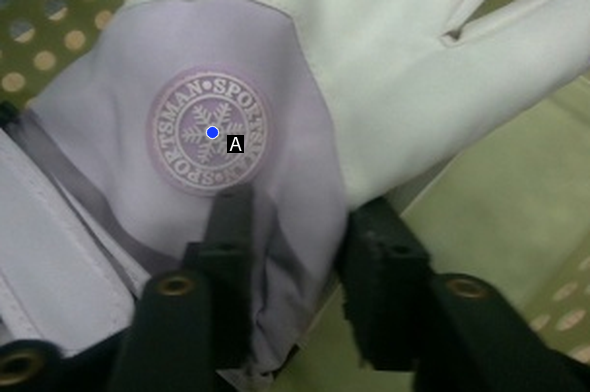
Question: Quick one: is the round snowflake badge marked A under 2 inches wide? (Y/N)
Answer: Y

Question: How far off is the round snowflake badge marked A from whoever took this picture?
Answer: around 3.6 inches

